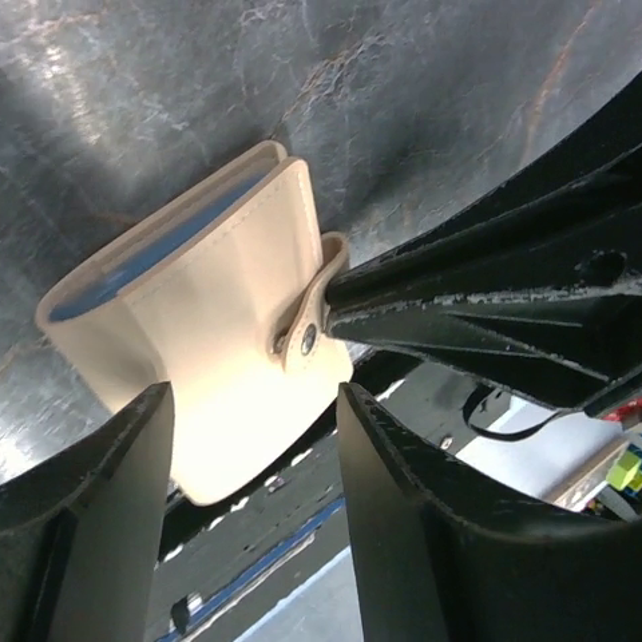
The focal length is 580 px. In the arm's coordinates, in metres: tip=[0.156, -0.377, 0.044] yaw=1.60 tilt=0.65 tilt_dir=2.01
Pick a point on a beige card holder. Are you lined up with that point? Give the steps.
Beige card holder: pixel (211, 324)
Going straight down, the gripper lands at: (215, 355)
Error right in the image ≈ -0.001 m
Error up in the image ≈ 0.011 m
Image right, in the arm's axes = (cos(yaw), sin(yaw)) = (cos(1.60), sin(1.60)) = (-0.029, 1.000)
Image up, in the arm's axes = (-sin(yaw), cos(yaw)) = (-1.000, -0.029)
Move = error right * image right + error up * image up = -0.001 * (-0.029, 1.000) + 0.011 * (-1.000, -0.029) = (-0.011, -0.001) m
New position = tip + move = (0.156, -0.377) + (-0.011, -0.001) = (0.145, -0.378) m
Distance to move = sqrt((-0.011)^2 + (-0.001)^2) = 0.011 m
Lined up (within 0.02 m)? 0.011 < 0.02, so yes
